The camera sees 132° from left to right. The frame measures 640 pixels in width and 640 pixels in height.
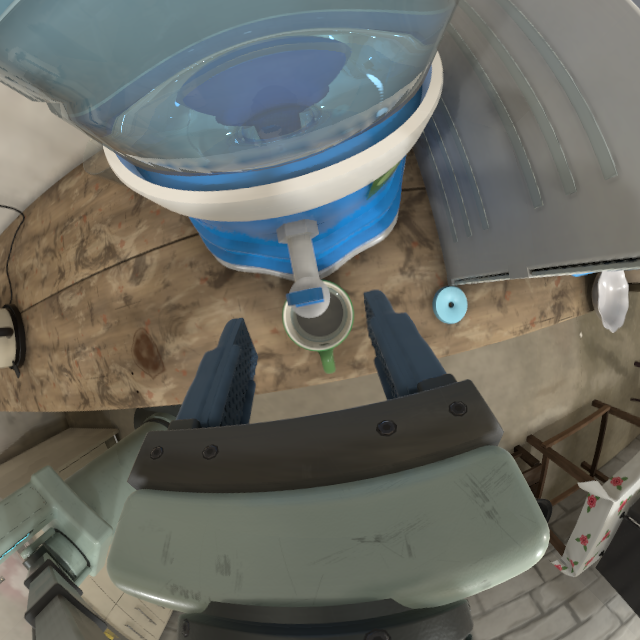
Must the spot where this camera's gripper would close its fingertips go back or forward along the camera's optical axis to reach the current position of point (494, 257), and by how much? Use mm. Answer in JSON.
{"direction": "forward", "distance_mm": 99}

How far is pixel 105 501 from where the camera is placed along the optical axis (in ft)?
1.85

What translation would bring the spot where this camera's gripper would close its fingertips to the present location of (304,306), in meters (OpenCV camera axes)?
(-0.005, -0.014, 0.067)

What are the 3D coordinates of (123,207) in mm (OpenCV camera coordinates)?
(-365, -209, 395)

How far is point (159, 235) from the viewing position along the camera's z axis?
39.8cm

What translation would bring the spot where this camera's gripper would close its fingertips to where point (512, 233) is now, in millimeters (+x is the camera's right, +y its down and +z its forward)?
(189, -85, 57)

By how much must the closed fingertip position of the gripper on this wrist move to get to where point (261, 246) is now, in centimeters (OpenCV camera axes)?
(-5.8, -8.5, 14.4)

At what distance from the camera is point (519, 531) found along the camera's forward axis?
0.03 m

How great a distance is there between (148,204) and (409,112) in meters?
0.44

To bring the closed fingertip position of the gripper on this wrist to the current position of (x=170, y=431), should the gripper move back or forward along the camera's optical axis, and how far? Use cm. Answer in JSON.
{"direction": "back", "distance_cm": 8.6}

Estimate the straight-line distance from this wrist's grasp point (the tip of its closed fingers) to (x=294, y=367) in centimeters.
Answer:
26.4

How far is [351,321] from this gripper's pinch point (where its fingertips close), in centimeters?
15.6

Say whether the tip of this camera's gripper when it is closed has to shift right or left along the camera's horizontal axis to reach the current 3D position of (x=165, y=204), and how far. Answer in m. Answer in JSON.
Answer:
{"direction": "left", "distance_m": 0.096}

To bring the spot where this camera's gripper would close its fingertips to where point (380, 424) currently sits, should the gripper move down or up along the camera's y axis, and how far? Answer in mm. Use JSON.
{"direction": "down", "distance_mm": 20}

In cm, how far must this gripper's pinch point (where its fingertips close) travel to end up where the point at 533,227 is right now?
20.7

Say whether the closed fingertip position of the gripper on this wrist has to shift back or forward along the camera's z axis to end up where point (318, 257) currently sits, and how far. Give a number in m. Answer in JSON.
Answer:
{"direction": "forward", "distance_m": 0.177}

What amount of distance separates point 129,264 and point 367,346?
0.43m

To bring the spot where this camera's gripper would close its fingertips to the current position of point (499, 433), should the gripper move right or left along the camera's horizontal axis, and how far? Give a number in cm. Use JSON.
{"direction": "right", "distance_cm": 4.6}

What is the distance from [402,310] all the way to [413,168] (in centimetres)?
22.9

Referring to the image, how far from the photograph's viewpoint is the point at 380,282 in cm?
39.5
